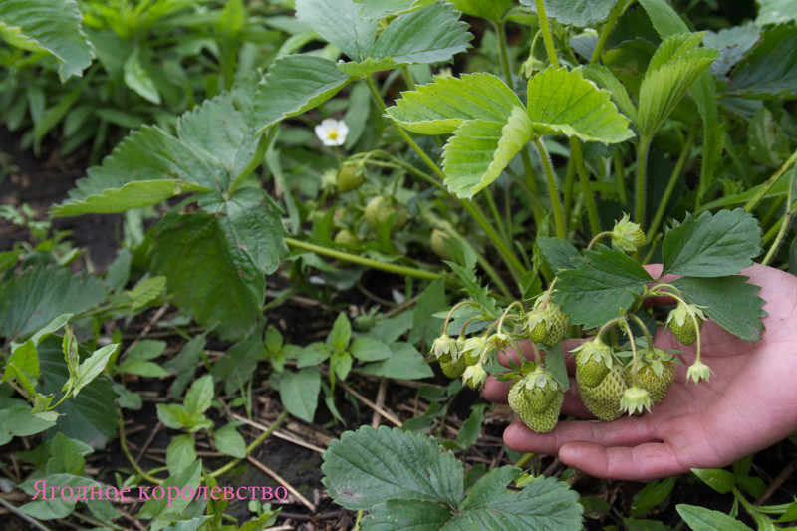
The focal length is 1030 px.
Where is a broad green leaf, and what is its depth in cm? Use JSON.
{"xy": [125, 197], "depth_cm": 52.4}
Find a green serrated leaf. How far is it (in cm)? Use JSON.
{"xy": [224, 258], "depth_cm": 55.3}
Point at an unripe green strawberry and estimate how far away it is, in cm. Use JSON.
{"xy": [537, 400], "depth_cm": 42.9}
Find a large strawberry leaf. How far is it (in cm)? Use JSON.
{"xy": [436, 488], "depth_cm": 44.4}
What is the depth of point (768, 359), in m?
0.440
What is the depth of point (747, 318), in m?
0.428
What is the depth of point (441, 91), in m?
0.422
